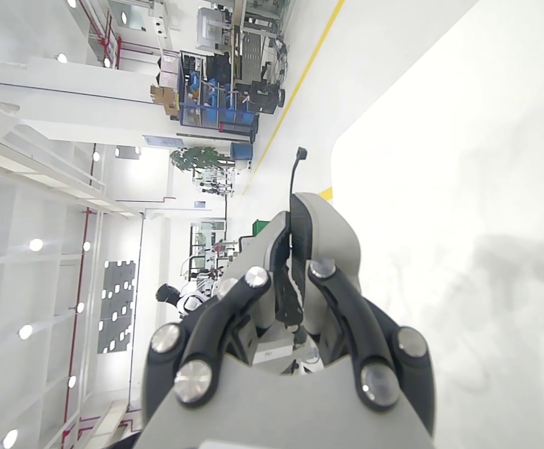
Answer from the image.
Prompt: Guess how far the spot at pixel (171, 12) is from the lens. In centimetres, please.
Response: 445.6

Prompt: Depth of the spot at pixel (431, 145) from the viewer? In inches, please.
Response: 12.0

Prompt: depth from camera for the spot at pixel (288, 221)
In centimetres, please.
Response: 11.7

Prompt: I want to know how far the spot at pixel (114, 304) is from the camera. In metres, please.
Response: 6.682

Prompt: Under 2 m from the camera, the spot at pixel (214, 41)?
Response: No

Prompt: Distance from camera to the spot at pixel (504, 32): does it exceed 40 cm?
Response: No

